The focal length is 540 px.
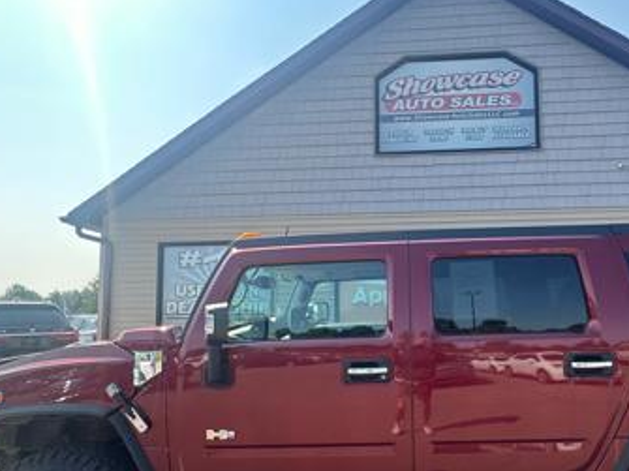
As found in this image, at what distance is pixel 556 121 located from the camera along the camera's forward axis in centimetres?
751

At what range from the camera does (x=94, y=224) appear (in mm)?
8640

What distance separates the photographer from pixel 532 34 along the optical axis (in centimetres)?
789

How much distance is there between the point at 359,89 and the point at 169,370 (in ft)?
20.6

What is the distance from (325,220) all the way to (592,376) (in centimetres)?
563

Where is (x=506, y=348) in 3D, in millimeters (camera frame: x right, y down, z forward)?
(969, 567, 2566)

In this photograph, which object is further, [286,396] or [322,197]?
[322,197]

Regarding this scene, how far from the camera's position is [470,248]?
9.18 ft

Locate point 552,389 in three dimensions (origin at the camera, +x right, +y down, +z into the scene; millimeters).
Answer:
(1191, 766, 2484)

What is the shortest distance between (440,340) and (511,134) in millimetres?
5761

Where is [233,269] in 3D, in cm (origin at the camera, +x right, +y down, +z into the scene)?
(-43, 20, 306)

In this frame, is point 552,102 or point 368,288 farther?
point 552,102

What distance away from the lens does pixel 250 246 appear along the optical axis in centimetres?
313

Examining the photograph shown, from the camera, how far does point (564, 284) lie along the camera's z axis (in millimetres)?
2663

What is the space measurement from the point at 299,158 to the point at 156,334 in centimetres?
553

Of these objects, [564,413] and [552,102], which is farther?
[552,102]

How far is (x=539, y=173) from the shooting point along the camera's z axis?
290 inches

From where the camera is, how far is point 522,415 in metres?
2.50

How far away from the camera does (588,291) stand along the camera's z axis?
2.60 meters

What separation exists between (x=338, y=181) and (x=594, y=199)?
3647mm

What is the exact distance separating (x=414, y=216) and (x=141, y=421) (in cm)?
539
